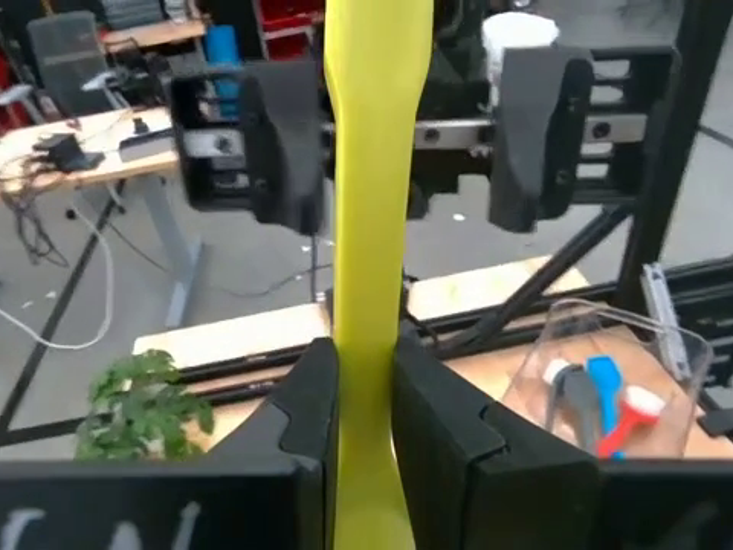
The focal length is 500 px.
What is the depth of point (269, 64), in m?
0.17
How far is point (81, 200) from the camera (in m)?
3.43
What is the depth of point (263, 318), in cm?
85.5
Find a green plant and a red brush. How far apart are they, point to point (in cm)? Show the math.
Green plant: pixel (142, 407), depth ~ 61.2 cm
Red brush: pixel (642, 405), depth ~ 57.4 cm
Difference across the image ~ 59.8 cm
Depth difference = 61.2 - 57.4 = 3.8 cm
Total distance = sqrt(difference across the image**2 + depth difference**2) = sqrt(59.8**2 + 3.8**2) = 59.9 cm
